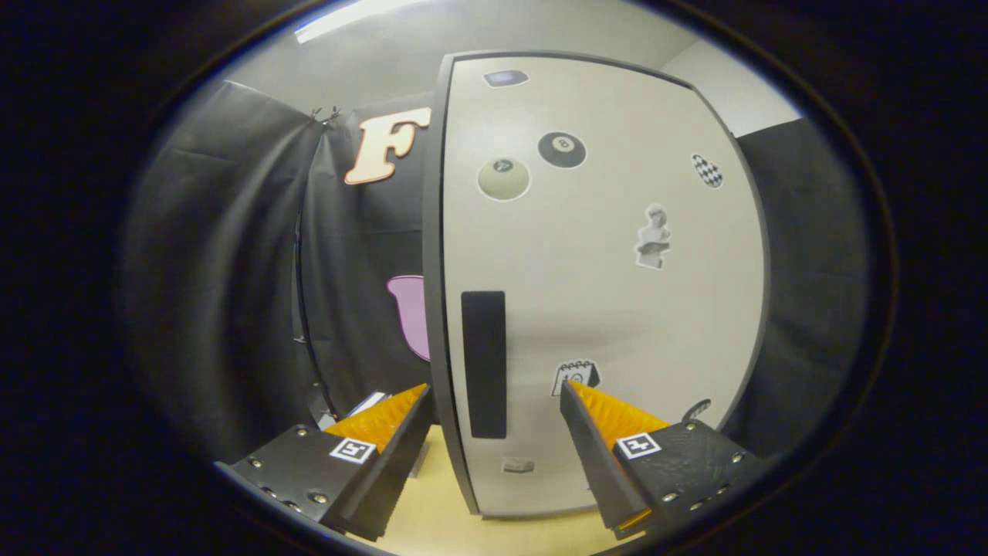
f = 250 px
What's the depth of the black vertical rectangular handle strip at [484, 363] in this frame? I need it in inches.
7.5 in
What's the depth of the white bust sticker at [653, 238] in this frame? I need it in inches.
7.1 in
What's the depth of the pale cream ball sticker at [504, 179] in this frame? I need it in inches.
7.4 in
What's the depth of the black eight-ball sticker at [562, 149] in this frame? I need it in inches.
7.1 in
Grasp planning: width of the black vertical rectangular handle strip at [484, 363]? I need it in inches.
1.3 in
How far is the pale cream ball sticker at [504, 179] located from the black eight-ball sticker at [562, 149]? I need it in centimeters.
6.1 cm
